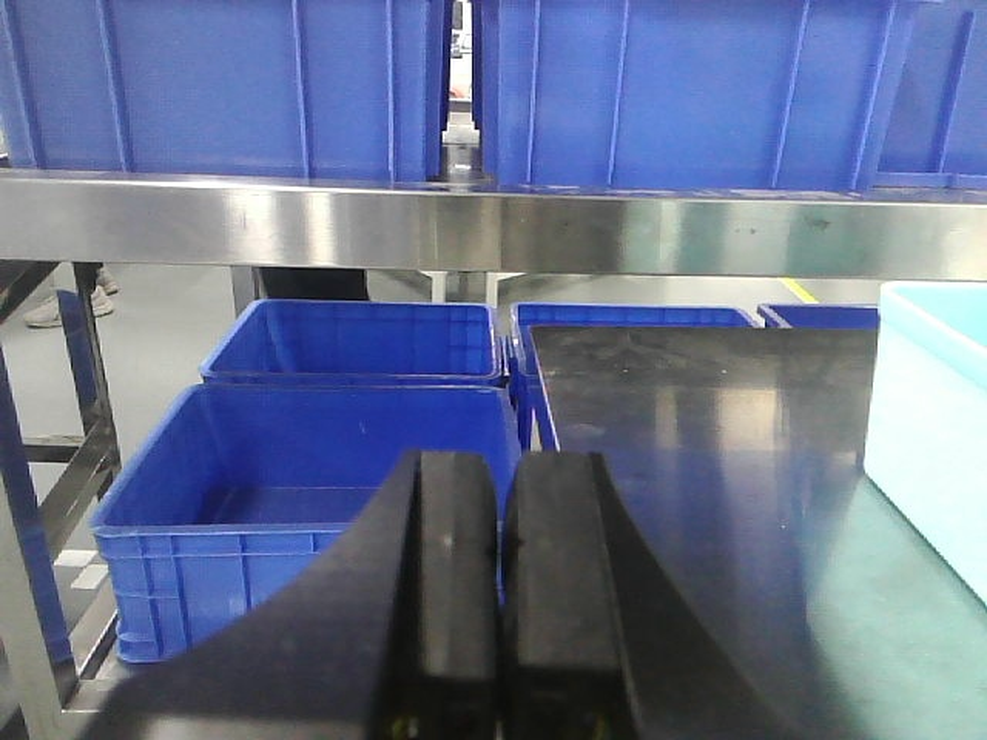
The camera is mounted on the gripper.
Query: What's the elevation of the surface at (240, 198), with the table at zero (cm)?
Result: 10.0 cm
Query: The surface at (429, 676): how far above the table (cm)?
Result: 15.8 cm
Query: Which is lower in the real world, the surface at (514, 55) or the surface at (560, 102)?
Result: The surface at (560, 102)
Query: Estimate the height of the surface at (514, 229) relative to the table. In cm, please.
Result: 8.0 cm
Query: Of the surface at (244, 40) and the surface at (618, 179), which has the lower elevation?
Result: The surface at (618, 179)
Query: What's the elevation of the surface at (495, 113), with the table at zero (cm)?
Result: 15.5 cm
